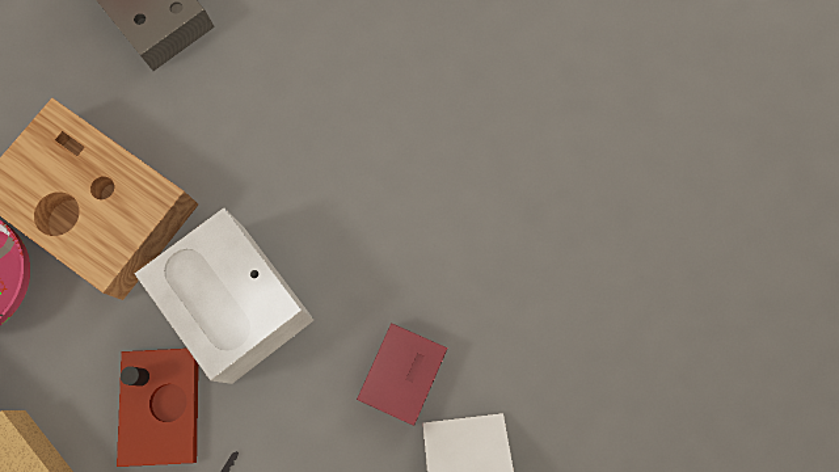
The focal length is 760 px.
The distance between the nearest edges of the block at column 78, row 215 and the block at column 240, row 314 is 0.020m.
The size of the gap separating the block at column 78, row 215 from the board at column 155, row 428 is 0.045m.
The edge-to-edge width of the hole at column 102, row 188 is 0.020m.
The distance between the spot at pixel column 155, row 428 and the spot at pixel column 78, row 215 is 0.193m.
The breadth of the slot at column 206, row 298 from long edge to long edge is 0.033m.
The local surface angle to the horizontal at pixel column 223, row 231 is 0°.
